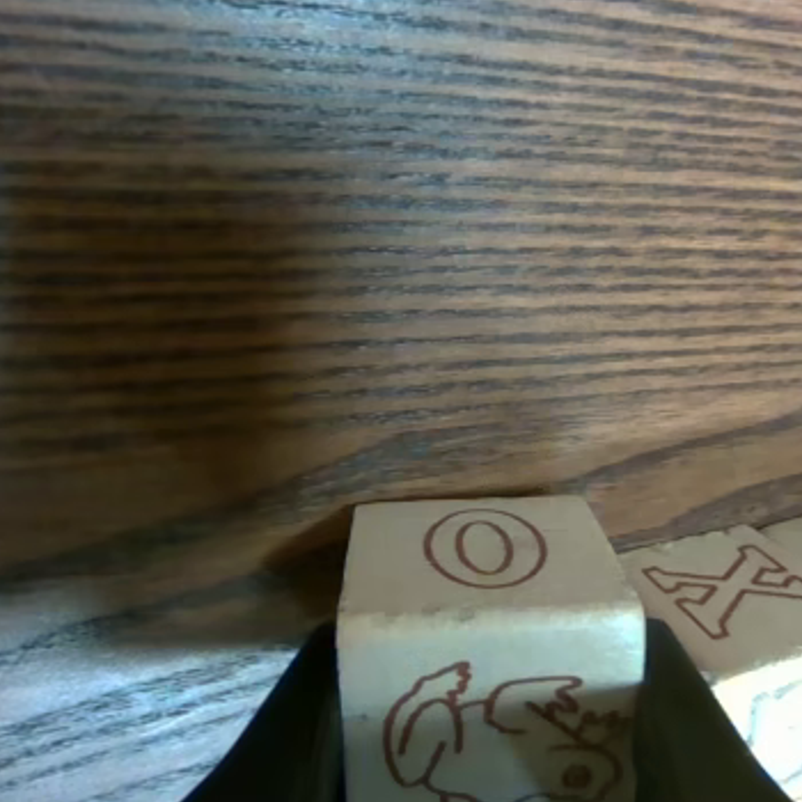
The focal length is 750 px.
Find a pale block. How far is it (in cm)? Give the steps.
Position in the image: (489, 603)
Edges: (340, 655), (642, 655)
Apparent size = 642 - 340 = 302 px
Real size: about 3.1 cm
Depth = focal length * real size / apparent size = 750 * 3.1 / 302 = 7.7 cm
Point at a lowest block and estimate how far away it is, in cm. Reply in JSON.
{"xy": [784, 642], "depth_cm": 9.5}
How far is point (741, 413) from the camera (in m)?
0.116
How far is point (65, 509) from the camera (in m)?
0.086
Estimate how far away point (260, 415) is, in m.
0.090
